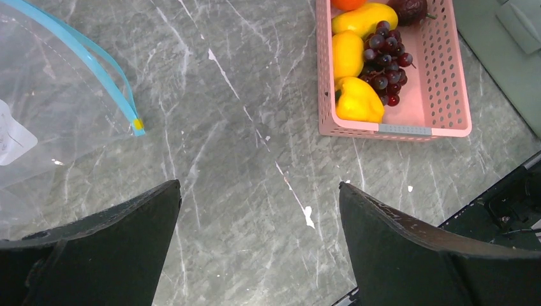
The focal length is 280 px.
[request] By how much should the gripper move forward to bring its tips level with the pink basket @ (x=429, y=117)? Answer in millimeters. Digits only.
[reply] 265
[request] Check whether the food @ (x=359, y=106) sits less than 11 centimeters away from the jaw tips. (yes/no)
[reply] no
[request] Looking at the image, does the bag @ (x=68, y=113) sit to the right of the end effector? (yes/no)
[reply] no
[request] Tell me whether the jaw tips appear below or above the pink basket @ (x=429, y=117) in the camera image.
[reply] below
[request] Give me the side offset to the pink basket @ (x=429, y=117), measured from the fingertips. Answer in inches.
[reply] right 10.8
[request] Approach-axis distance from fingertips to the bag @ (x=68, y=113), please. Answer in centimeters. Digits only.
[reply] 21.0
